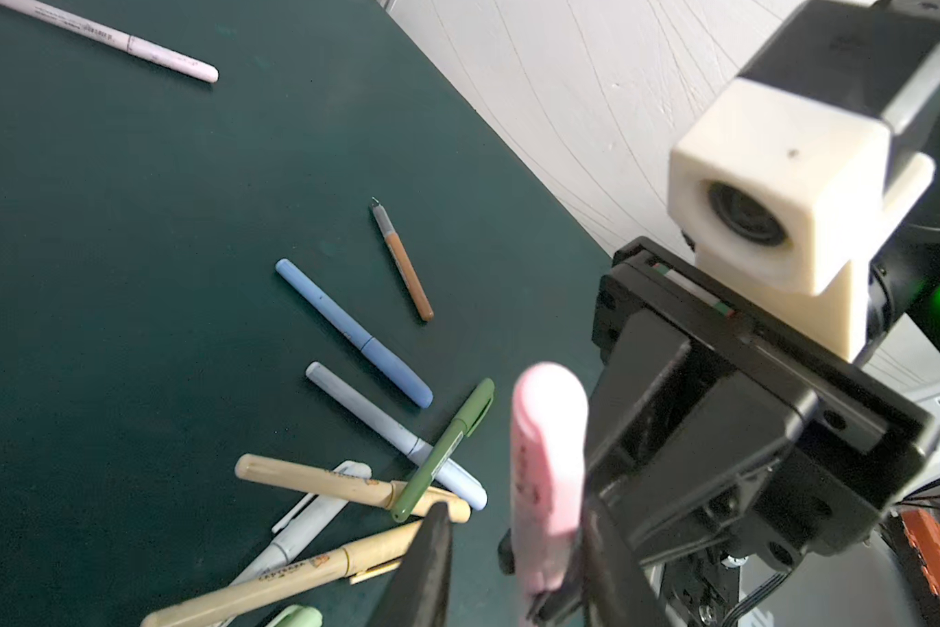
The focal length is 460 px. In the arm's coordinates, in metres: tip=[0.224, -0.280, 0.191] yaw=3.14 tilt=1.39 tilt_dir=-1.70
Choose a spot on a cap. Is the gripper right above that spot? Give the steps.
Cap: pixel (545, 475)
Going straight down, the gripper lands at: (509, 531)
Gap right in the picture ≈ -0.008 m (as if seen from straight overhead; perspective puts the point's pixel right of the landing spot)
Gap up in the picture ≈ -0.001 m
Picture right, in the arm's axes = (cos(yaw), sin(yaw)) = (cos(3.14), sin(3.14)) = (-1.000, 0.002)
Picture up, in the arm's axes = (-sin(yaw), cos(yaw)) = (-0.002, -1.000)
Move = gap right × picture right + gap up × picture up = -0.008 × (-1.000, 0.002) + (-0.001) × (-0.002, -1.000) = (0.008, 0.001) m
Target = tip + move = (0.224, -0.280) + (0.008, 0.001) = (0.232, -0.279) m
Distance to move = √(0.008² + 0.001²) = 0.008 m
Lined up (within 0.02 m)? 0.008 < 0.02, so yes
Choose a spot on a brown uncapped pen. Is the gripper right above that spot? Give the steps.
Brown uncapped pen: pixel (403, 261)
Going straight down, the gripper lands at: (509, 531)
Gap right in the picture ≈ 0.013 m (as if seen from straight overhead; perspective puts the point's pixel left of the landing spot)
Gap up in the picture ≈ 0.263 m
Picture right, in the arm's axes = (cos(yaw), sin(yaw)) = (cos(3.14), sin(3.14)) = (-1.000, 0.002)
Picture up, in the arm's axes = (-sin(yaw), cos(yaw)) = (-0.002, -1.000)
Move = gap right × picture right + gap up × picture up = 0.013 × (-1.000, 0.002) + 0.263 × (-0.002, -1.000) = (-0.014, -0.263) m
Target = tip + move = (0.224, -0.280) + (-0.014, -0.263) = (0.210, -0.543) m
Distance to move = √((-0.014)² + (-0.263)²) = 0.263 m
Lined up (within 0.02 m)? 0.263 ≥ 0.02, so no
